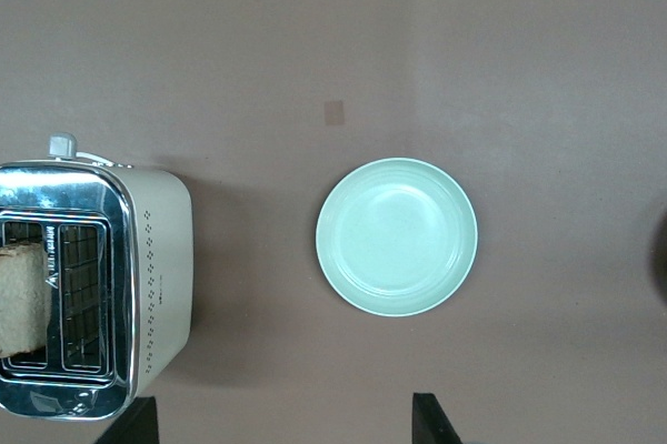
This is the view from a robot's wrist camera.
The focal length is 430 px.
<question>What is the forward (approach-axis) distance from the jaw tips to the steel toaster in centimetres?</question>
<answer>22.3 cm</answer>
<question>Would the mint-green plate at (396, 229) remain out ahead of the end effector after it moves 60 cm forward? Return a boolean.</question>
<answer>False</answer>
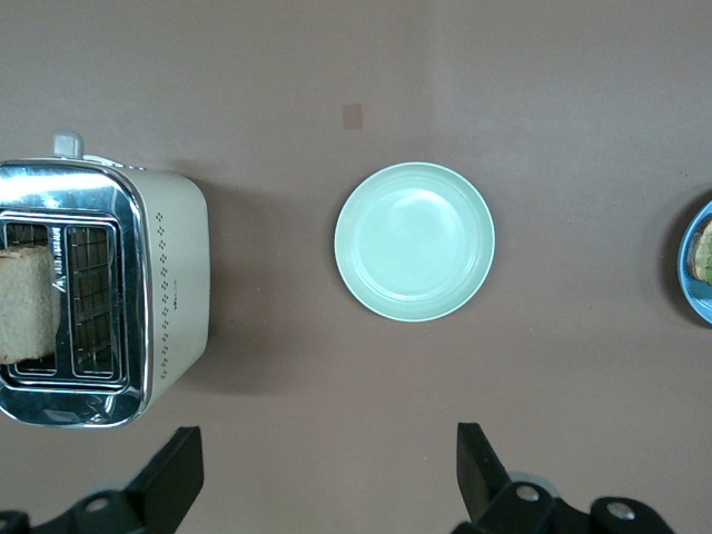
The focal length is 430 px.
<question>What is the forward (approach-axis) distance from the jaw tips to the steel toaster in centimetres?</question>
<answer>21.4 cm</answer>
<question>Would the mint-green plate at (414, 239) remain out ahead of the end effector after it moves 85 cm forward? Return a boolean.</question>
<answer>False</answer>
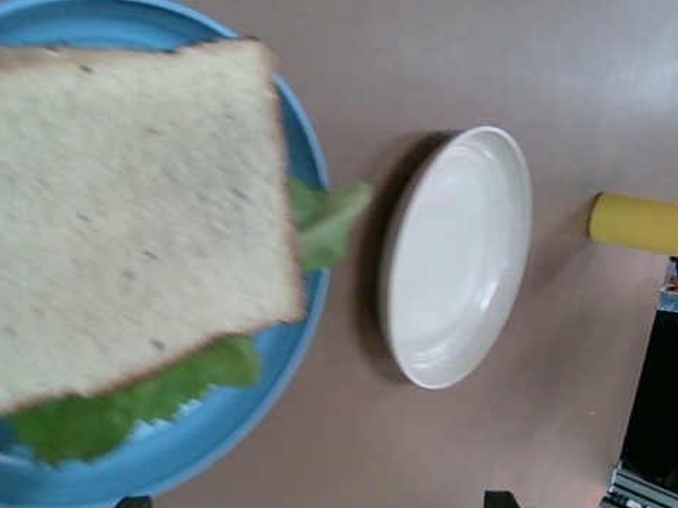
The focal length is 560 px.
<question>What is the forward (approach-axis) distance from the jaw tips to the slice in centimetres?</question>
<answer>0.7 cm</answer>
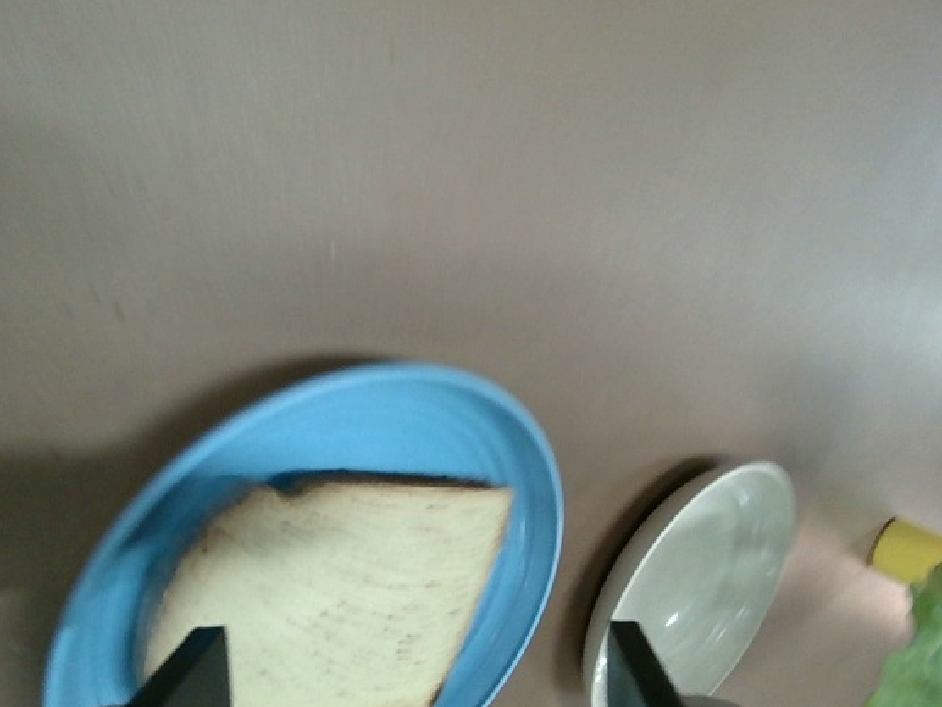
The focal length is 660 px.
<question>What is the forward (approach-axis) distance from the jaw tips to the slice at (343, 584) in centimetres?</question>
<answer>6.7 cm</answer>
